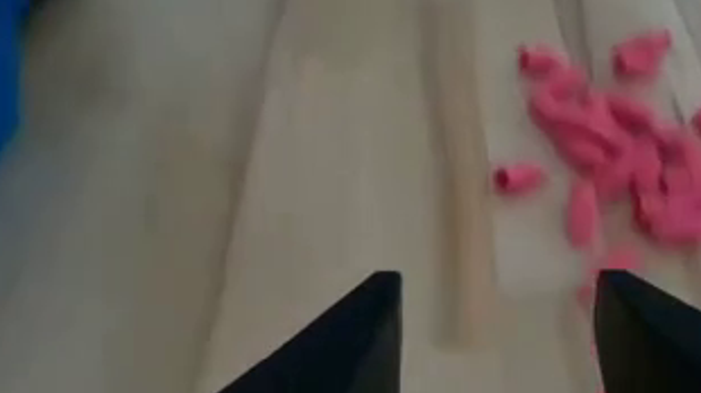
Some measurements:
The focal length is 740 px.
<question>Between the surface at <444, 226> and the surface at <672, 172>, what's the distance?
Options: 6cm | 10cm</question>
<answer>10cm</answer>
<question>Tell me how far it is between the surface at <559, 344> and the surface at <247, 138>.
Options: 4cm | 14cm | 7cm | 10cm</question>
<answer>14cm</answer>
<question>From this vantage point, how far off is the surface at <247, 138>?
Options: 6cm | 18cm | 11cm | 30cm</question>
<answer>30cm</answer>
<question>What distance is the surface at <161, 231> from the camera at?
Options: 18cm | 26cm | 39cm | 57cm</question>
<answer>26cm</answer>
